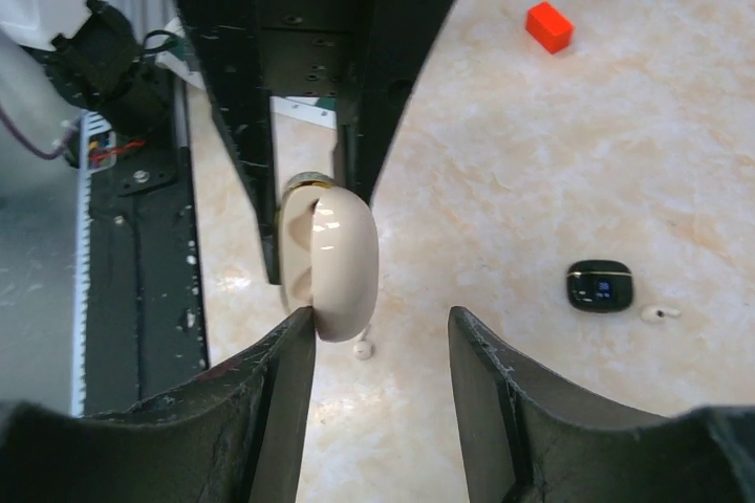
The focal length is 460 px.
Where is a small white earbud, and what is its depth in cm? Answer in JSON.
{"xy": [655, 313], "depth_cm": 37.0}
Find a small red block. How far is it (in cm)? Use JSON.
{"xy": [551, 28], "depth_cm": 47.6}
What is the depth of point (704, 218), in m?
0.402
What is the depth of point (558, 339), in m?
0.380
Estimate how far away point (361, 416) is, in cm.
37.9
